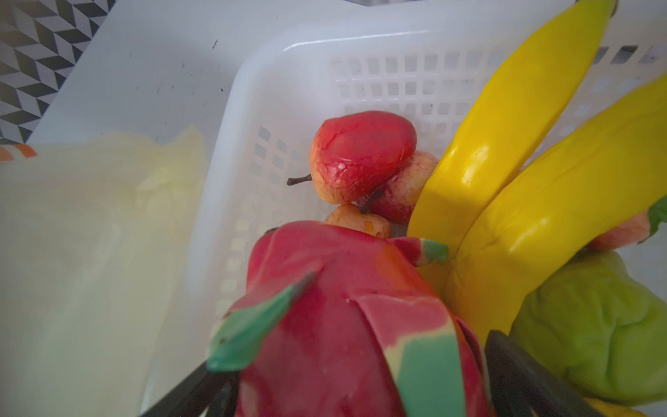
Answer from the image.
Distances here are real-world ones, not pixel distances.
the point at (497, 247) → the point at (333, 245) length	3.0 in
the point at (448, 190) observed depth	4.9 in
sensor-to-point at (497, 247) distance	4.2 in
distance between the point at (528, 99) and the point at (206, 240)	6.6 in
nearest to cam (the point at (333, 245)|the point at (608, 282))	The point at (333, 245)
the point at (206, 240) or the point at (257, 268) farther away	The point at (206, 240)
